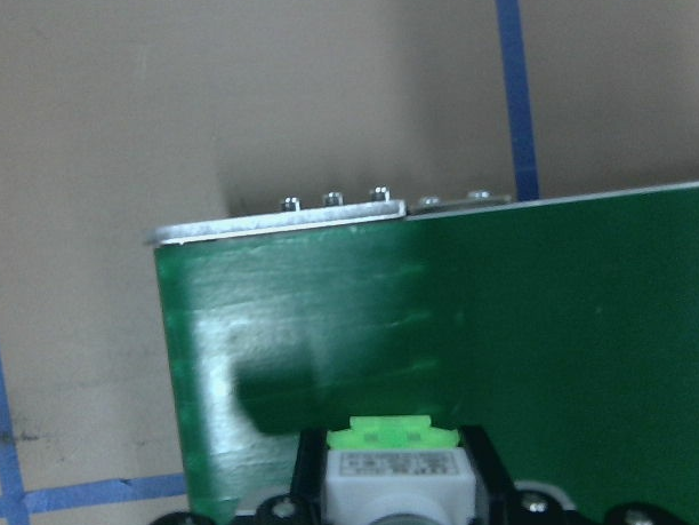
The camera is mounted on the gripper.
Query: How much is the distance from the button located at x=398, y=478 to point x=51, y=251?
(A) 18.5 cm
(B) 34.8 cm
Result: A
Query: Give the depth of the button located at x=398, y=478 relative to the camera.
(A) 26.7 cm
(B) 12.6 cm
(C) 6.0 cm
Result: B
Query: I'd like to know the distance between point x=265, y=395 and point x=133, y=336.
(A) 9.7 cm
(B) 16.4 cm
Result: A
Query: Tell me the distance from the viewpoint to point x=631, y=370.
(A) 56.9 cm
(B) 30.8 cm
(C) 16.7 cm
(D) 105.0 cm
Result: C
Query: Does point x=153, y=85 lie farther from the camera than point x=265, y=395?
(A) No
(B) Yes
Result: B
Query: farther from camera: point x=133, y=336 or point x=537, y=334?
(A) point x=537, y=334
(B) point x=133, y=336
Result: B
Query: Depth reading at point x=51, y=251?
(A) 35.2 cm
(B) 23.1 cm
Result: B
